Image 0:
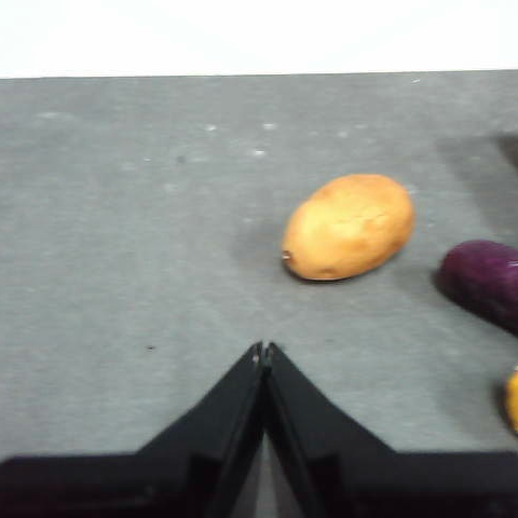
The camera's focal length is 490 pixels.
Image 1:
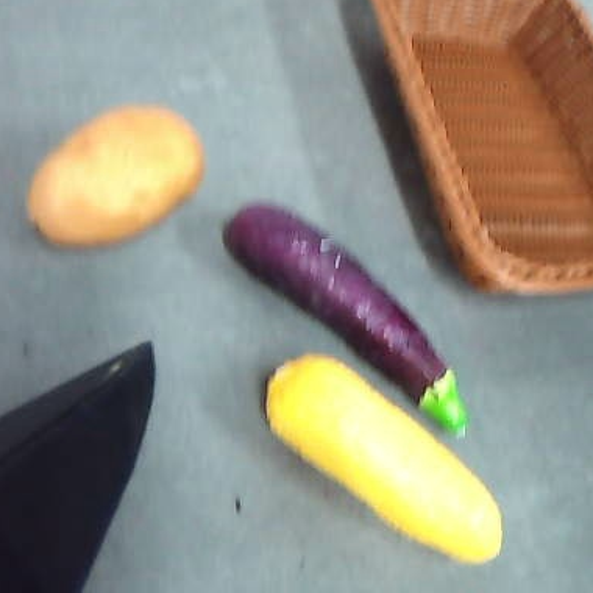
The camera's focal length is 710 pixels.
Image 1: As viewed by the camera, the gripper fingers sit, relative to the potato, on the right.
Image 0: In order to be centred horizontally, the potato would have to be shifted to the left.
